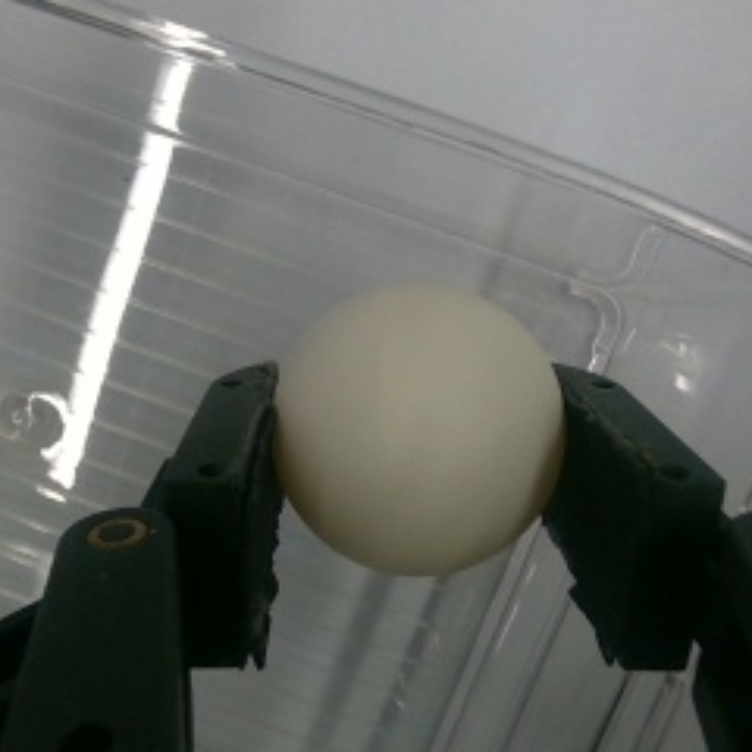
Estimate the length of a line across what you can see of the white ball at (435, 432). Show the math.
Actual size ≈ 3.4 cm
Opposite edges: (277, 432), (562, 432)
Size in pixels = 562 - 277 = 285 px
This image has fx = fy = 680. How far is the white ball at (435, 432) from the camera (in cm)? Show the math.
Distance = focal length * actual size / size in pixels = 680 * 3.4 / 285 = 8.1 cm
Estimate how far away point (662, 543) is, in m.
0.064
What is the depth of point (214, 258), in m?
0.166
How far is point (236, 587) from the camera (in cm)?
7.0
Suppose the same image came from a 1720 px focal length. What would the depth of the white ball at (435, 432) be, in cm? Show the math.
Distance = focal length * actual size / size in pixels = 1720 * 3.4 / 285 = 20.5 cm
